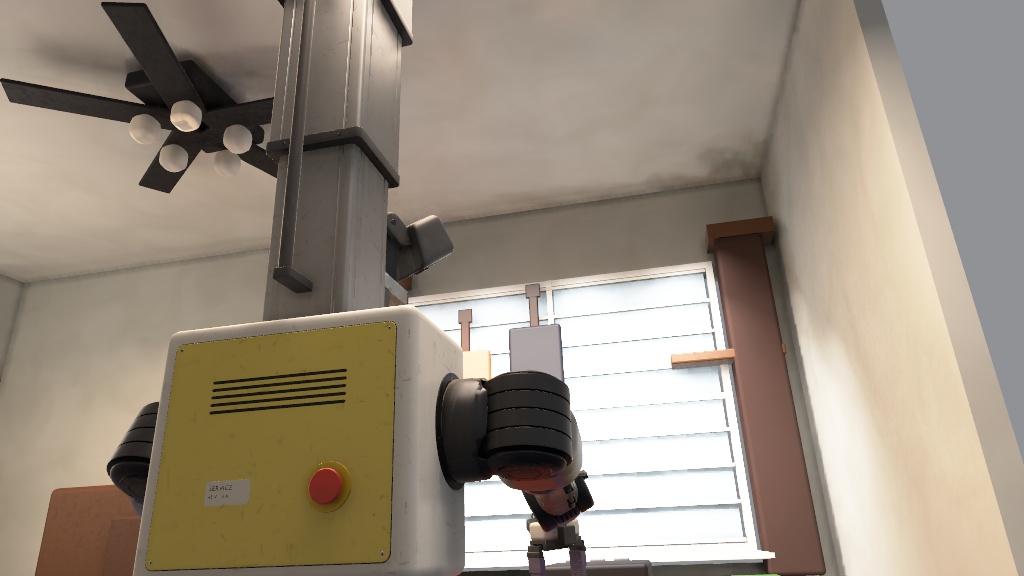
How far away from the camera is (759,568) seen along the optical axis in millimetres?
2954

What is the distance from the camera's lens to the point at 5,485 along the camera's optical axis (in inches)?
158.95

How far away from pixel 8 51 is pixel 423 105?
1.570 m

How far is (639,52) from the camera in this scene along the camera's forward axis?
8.619ft

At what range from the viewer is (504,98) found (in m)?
2.868

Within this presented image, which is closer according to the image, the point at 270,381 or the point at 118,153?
the point at 270,381

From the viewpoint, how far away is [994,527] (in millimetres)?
1415

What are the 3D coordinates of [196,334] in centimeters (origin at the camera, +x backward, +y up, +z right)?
(-73.7, -5.2, -35.3)

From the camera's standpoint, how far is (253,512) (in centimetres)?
64.7

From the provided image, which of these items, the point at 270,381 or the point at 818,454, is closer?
the point at 270,381

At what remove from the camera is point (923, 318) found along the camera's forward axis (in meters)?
1.655

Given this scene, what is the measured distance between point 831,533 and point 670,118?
2.002 metres

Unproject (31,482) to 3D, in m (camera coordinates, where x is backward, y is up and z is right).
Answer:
(-4.001, -1.181, -2.917)

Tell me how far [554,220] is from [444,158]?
804mm

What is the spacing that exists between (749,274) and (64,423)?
13.574 ft

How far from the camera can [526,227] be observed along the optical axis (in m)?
3.814

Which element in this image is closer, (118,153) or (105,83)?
(105,83)

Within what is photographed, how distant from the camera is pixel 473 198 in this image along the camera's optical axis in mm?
3691

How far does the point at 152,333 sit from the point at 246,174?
1.499 meters

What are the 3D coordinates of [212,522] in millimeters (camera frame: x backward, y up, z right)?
(-653, -232, -297)

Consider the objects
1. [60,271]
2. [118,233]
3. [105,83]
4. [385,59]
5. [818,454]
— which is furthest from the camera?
[60,271]

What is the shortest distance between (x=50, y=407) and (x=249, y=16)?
3.172 meters

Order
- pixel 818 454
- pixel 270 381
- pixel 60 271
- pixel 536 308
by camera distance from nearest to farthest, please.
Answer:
pixel 270 381, pixel 818 454, pixel 536 308, pixel 60 271
